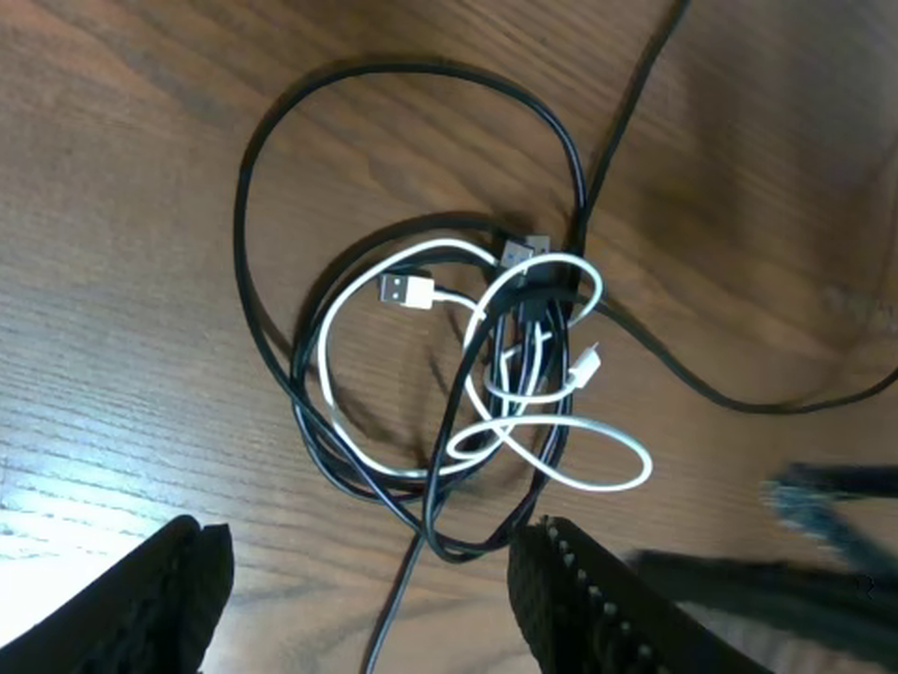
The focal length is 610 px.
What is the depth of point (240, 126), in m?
0.240
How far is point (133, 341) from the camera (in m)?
0.239
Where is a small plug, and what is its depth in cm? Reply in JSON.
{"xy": [408, 291], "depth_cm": 26.6}
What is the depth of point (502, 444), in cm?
30.7
